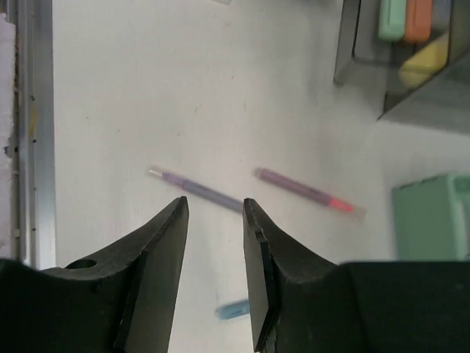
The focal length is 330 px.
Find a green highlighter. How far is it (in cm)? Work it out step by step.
Position in the image: (391, 31)
Edge pixels: (381, 2), (406, 4)
Size in pixels = sqrt((406 - 381)^2 + (4 - 2)^2) = 25 px
Real size: about 2.3 cm
Distance from the camera = focal length * real size / size in pixels = 330 * 2.3 / 25 = 30.4 cm
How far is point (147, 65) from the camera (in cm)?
36.5
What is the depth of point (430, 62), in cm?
28.3
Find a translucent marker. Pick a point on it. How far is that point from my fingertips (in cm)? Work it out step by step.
Where the fingertips would meet: at (214, 207), depth: about 14.9 cm
Translucent marker: at (266, 174), depth: about 33.9 cm
Ahead = object depth - fingertip depth = 33.9 - 14.9 = 19.0 cm
Right of the fingertips: about 4.5 cm
Down from the fingertips: about -1.3 cm
Distance = sqrt(ahead^2 + right^2 + down^2) = sqrt(19.0^2 + 4.5^2 + (-1.3)^2) = 19.6 cm
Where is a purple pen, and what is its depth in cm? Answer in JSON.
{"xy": [187, 184], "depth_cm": 33.5}
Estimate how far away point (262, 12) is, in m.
0.381
